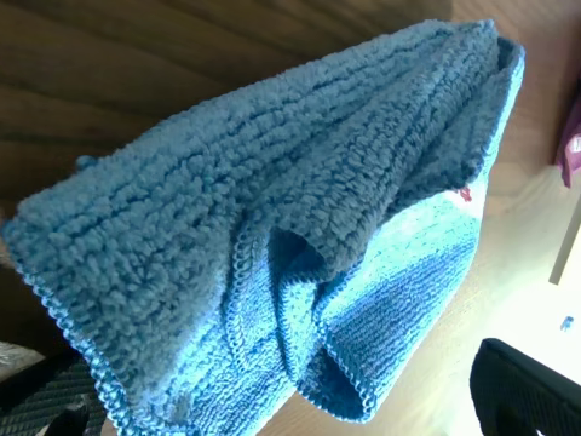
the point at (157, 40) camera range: 8.3cm
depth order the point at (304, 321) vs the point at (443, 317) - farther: the point at (443, 317)
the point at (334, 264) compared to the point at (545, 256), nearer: the point at (334, 264)
